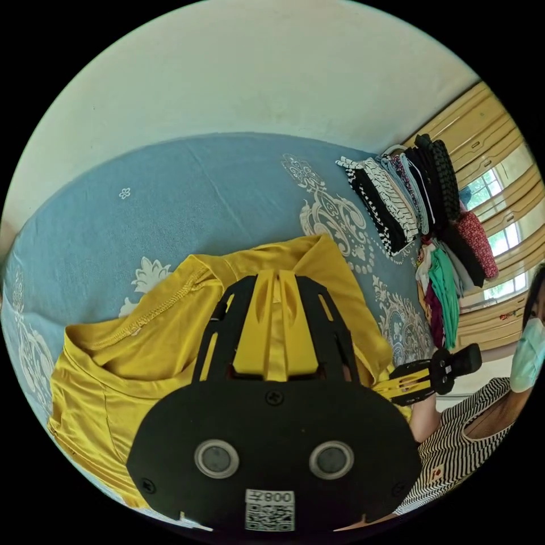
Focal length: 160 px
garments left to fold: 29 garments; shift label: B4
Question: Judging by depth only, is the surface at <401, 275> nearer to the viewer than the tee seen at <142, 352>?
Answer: No

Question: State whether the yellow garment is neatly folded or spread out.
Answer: The yellow garment is spread out loosely.

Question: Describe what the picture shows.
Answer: A black gripper with yellow parts is held over a yellow garment on a bed with a blue patterned sheet, with piles of clothes and a person in a striped top off to the right.

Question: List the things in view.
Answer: A yellow garment, a blue patterned bedsheet, stacks of folded clothes, black and yellow grippers, a curtain and a person in a striped top are in view.

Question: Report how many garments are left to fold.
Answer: There are 29 garments left to fold.

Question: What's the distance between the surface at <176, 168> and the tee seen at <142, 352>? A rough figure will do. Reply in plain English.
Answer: approx 43 cm

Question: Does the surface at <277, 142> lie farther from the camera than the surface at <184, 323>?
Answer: Yes

